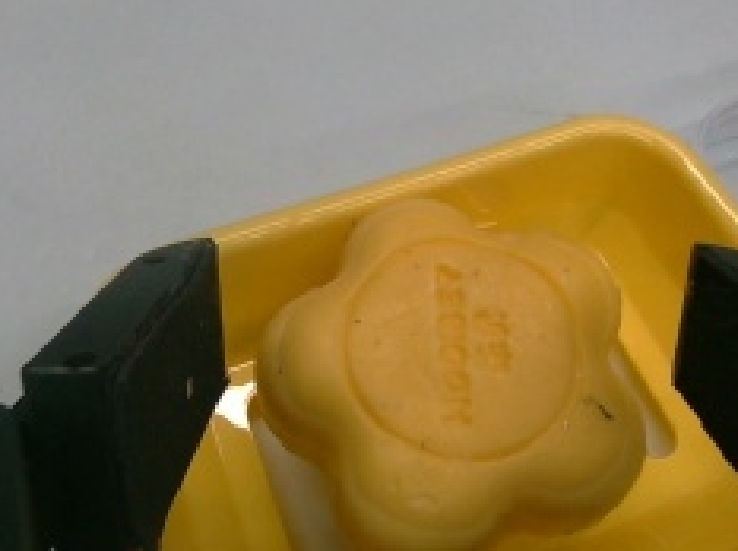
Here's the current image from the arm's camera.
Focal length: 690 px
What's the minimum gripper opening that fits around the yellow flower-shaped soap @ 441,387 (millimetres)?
59 millimetres
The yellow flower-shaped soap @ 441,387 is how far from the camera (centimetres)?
10.4 centimetres
